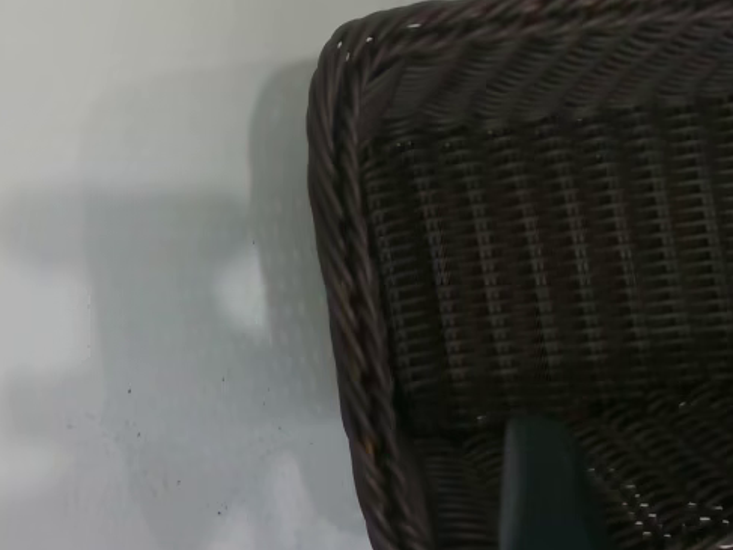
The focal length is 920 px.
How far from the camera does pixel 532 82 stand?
0.355 metres

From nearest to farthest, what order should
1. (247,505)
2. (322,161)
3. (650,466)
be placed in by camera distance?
(322,161) → (650,466) → (247,505)

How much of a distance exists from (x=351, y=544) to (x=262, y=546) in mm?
37

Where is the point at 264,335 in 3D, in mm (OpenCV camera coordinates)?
(-42, 25, 379)

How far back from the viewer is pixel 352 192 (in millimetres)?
288

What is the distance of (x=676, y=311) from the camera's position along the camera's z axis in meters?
0.402

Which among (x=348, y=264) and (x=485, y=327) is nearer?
(x=348, y=264)

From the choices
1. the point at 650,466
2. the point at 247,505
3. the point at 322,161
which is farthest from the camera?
the point at 247,505

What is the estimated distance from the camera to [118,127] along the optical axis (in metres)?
0.367

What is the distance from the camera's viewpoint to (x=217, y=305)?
1.231ft

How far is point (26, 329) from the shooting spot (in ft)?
1.176

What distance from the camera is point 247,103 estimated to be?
0.379 m

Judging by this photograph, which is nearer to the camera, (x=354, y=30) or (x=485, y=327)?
(x=354, y=30)

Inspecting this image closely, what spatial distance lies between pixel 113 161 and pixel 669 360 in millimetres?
247

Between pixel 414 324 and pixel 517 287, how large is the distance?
4.7 cm

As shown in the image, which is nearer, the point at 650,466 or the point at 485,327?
the point at 650,466

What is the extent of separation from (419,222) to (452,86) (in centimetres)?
6.0

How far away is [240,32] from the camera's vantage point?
0.378m

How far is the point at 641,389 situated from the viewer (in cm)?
39.7

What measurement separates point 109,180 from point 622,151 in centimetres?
21.5

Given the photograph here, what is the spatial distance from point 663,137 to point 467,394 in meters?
0.141

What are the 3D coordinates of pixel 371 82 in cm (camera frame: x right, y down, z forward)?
(0.1, -6.3, 29.9)

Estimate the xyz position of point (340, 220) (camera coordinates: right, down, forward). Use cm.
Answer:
(-0.8, -1.7, 28.7)
